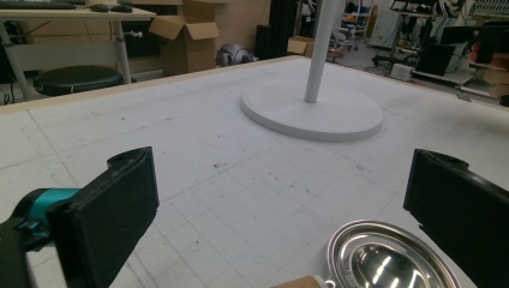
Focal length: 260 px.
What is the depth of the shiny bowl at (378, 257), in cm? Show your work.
Real size ≈ 7.0 cm
Edge pixels: (328, 254), (435, 254)
Apparent size = 435 − 328 = 107 px
Depth = focal length × real size ÷ apparent size = 260 × 7.0 ÷ 107 = 17.0 cm
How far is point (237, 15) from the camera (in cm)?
303.2
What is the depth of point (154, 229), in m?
0.18
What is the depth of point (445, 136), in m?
0.35
